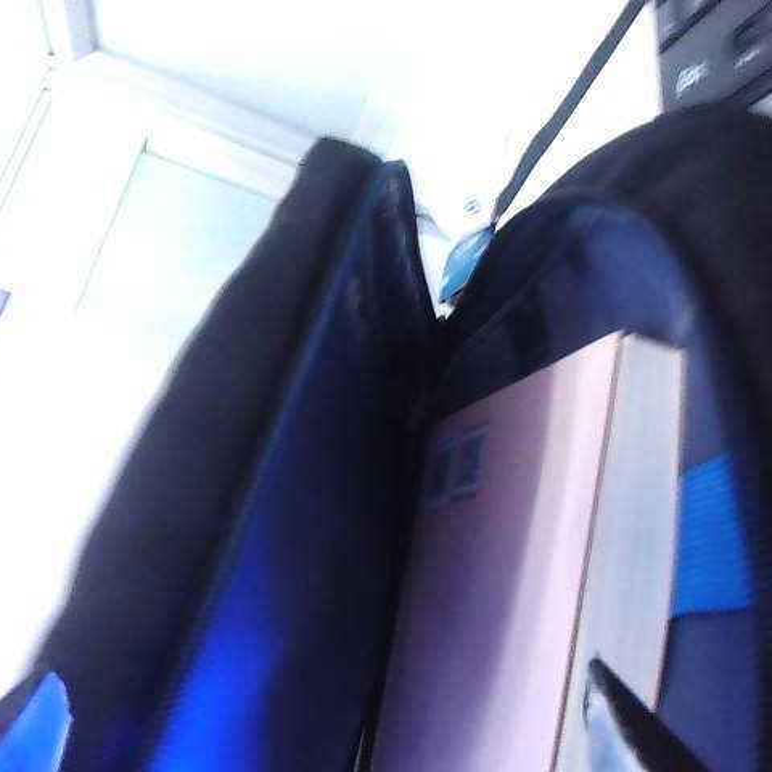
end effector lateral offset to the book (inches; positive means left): -2
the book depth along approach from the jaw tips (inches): 4
